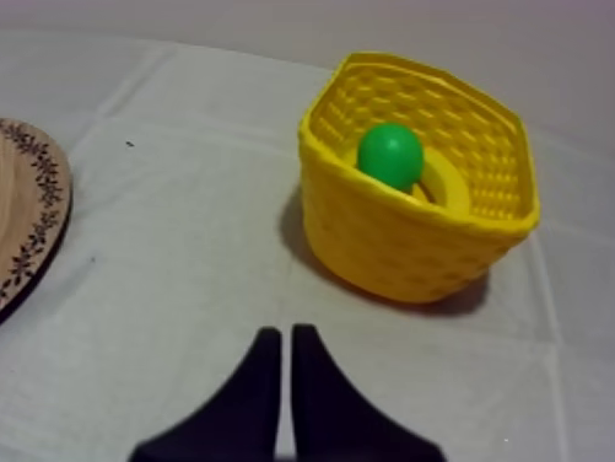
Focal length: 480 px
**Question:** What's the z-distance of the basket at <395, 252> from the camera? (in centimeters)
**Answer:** Around 30.7 cm.

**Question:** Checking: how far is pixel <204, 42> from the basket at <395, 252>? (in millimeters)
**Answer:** Around 452 mm.

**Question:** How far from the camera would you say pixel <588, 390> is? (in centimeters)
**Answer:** Around 31.8 cm.

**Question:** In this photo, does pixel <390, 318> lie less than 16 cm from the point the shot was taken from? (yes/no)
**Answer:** No.

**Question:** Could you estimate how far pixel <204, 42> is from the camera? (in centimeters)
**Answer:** Around 60.9 cm.

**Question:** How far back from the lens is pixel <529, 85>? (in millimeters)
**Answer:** Around 604 mm.

